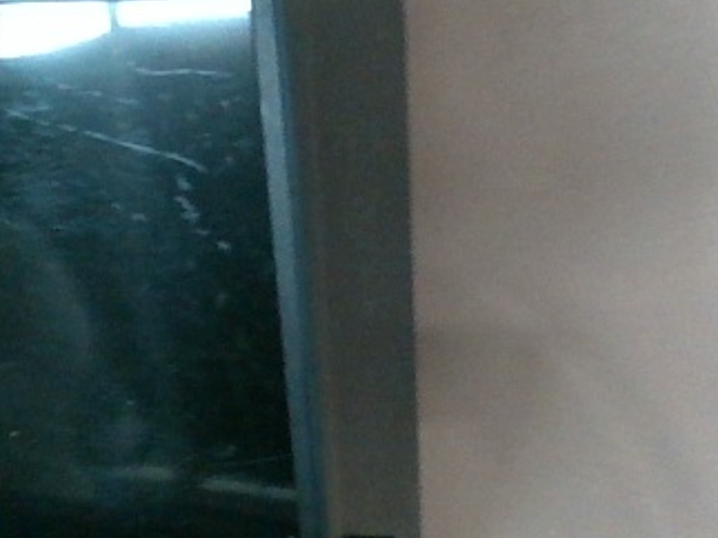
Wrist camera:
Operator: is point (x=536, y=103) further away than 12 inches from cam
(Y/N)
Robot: N.
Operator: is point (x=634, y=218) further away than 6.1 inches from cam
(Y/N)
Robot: Y.
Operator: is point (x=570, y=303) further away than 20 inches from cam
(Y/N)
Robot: N.
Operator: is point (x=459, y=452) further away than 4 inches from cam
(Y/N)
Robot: Y.
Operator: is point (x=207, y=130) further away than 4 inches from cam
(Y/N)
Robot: Y.
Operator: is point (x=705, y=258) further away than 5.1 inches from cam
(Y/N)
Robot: Y.
